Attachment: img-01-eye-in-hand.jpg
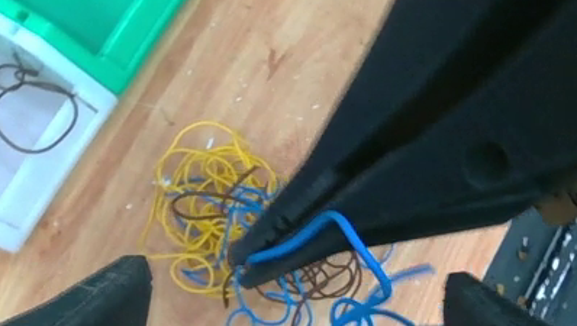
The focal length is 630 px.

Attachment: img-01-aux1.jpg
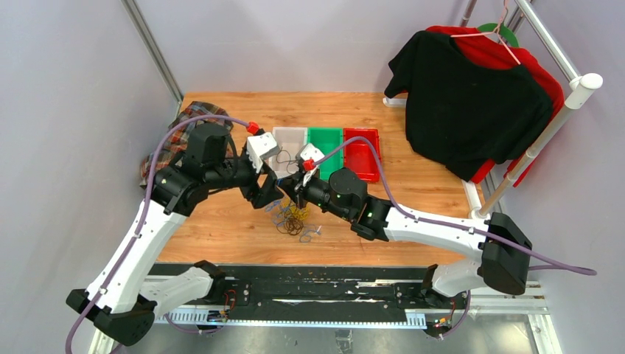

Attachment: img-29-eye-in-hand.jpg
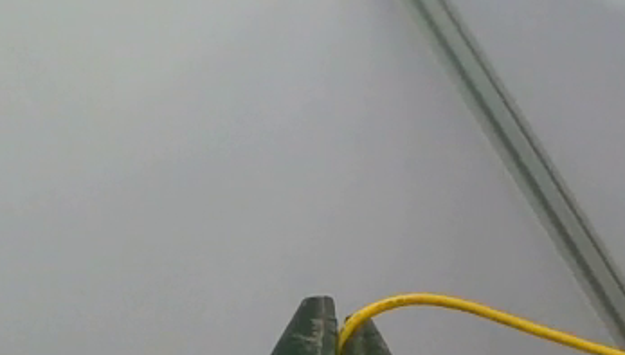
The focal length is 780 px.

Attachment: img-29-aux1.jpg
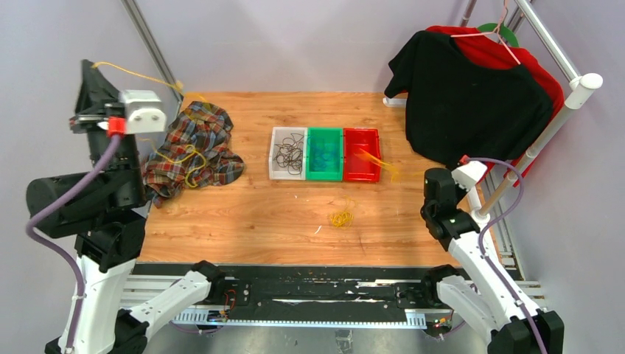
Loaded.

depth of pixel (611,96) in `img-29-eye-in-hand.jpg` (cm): 69.5
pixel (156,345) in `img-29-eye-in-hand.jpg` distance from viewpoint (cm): 52.3
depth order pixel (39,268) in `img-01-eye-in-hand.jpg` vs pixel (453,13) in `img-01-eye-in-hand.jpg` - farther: pixel (39,268) in `img-01-eye-in-hand.jpg`
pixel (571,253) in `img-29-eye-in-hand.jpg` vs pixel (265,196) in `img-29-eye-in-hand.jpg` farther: pixel (571,253) in `img-29-eye-in-hand.jpg`
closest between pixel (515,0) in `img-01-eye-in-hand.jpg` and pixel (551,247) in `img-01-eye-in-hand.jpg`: pixel (515,0) in `img-01-eye-in-hand.jpg`
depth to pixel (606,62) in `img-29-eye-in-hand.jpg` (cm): 68.7
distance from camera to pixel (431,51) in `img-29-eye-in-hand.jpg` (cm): 78.6
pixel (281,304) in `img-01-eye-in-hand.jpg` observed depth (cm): 42.1
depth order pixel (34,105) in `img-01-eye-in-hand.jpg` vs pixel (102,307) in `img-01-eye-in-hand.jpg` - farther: pixel (34,105) in `img-01-eye-in-hand.jpg`
